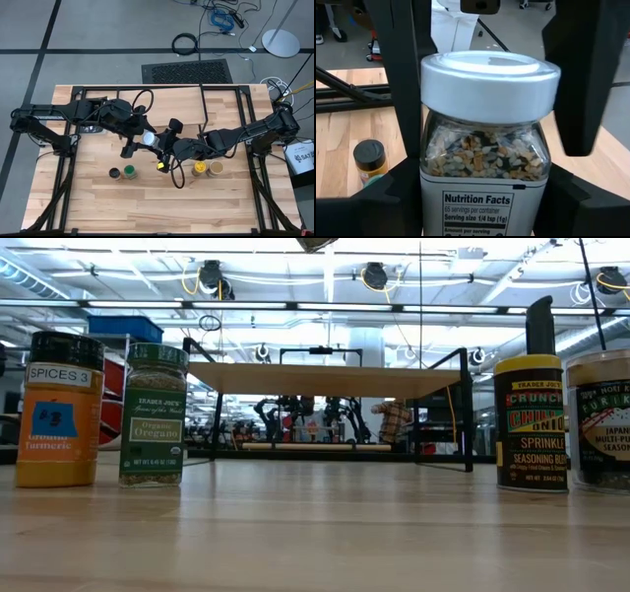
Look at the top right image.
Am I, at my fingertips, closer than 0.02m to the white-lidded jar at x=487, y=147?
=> No.
